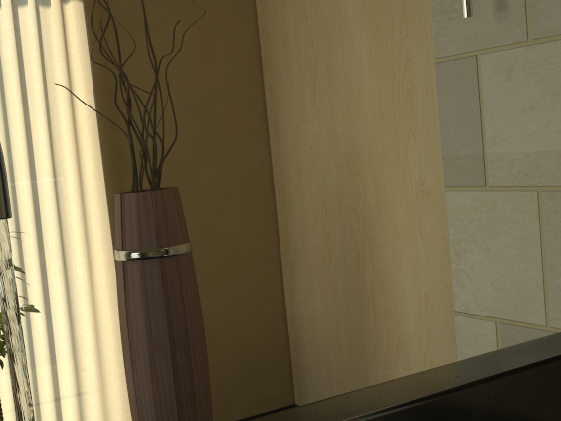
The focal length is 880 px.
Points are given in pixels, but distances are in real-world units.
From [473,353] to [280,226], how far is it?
149 centimetres

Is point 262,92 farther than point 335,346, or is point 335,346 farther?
point 262,92

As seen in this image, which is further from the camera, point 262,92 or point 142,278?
point 262,92

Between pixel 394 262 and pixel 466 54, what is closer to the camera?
pixel 466 54

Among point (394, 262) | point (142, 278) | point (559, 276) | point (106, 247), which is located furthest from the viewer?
point (106, 247)

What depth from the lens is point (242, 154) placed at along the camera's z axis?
3.45 m

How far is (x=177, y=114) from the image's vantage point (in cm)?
331

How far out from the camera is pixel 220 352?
3417mm

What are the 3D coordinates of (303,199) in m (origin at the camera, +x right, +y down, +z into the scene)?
(0.09, -0.04, 3.34)

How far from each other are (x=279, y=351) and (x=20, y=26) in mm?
1573

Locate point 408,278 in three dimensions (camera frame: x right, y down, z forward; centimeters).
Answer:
(41, 22, 285)

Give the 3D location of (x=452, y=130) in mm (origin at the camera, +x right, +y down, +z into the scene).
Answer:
(409, -189, 2104)

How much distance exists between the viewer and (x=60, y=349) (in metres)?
3.05

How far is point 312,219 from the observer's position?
3.30 m

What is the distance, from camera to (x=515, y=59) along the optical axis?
1.90m

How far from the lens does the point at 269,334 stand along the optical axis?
3.53m

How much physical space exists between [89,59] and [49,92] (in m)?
0.19

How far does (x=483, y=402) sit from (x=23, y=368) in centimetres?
67

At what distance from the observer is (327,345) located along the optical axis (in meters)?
3.32

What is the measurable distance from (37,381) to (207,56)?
134 cm

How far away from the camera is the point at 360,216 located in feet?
9.96

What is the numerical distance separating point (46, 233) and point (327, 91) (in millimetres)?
1088

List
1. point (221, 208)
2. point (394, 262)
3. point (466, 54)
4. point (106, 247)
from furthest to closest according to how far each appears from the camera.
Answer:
point (221, 208), point (106, 247), point (394, 262), point (466, 54)
